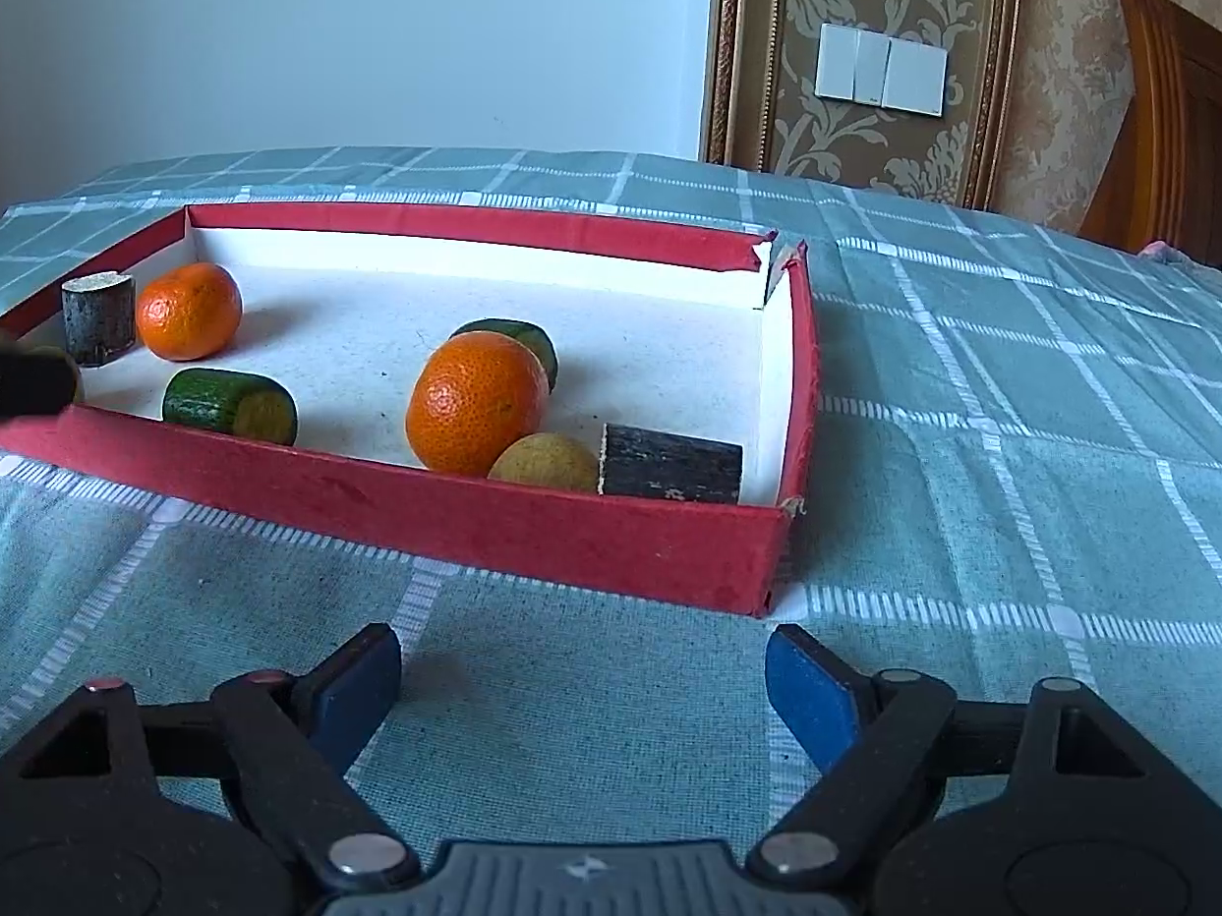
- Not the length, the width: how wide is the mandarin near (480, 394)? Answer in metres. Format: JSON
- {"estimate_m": 0.043}
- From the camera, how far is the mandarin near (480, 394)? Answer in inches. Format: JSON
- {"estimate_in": 7.7}
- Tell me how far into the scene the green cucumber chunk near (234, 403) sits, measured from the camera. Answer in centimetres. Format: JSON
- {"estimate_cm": 19.8}
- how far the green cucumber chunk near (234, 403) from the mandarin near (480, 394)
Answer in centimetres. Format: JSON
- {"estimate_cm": 7.5}
